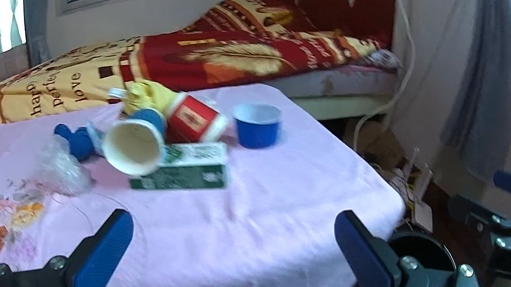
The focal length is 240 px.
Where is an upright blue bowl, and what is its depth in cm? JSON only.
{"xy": [257, 124], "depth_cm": 35.2}
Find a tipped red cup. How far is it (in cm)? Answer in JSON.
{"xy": [195, 120], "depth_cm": 33.5}
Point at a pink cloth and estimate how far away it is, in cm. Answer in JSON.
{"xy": [199, 228], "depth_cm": 24.4}
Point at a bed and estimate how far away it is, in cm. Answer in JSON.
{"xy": [239, 60], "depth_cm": 69.4}
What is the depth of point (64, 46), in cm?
163.9
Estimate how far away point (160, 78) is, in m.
0.643
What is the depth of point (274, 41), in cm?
78.5
